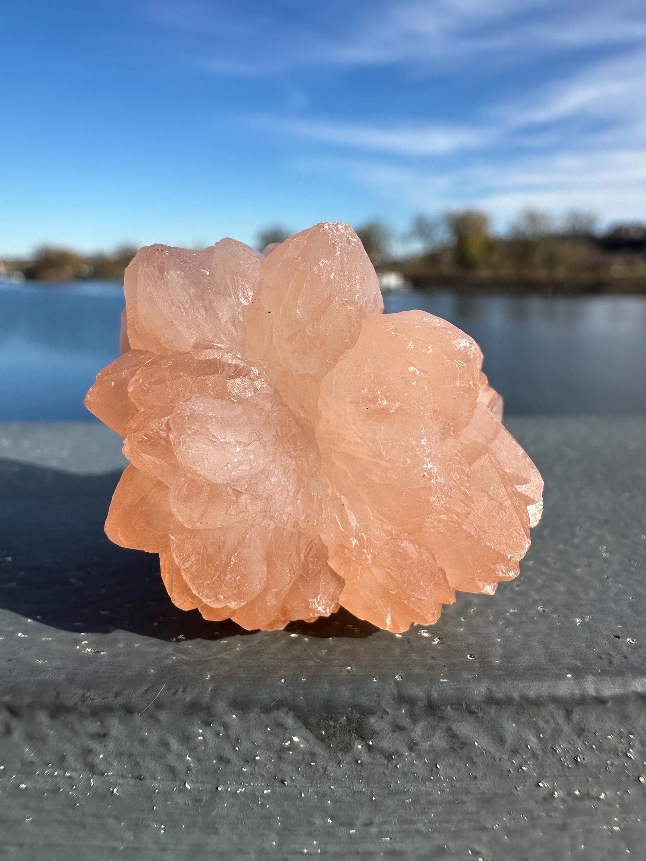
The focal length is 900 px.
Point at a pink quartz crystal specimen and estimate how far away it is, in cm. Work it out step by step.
Pixel: (306, 440)
Edges: (127, 316), (516, 574)
Apparent span = √((516 − 127)² + (574 − 316)²) = 467 px
Real span ≈ 6.3 cm
Distance = focal length × real span / apparent span = 900 × 6.3 / 467 = 12.1 cm
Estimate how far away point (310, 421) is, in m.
0.12
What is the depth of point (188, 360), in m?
0.12
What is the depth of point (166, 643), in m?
0.13
